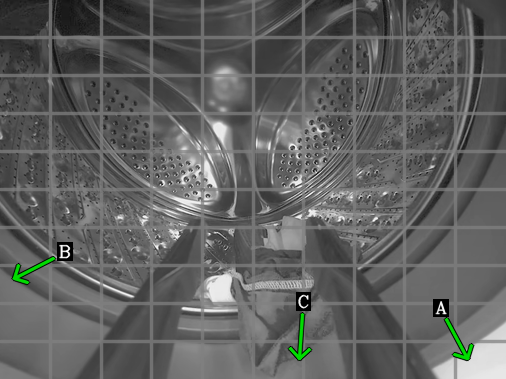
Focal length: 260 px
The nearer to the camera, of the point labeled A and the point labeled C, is the point labeled A.
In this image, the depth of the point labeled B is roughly 167mm.
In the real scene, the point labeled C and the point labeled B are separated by 205mm, point to point.
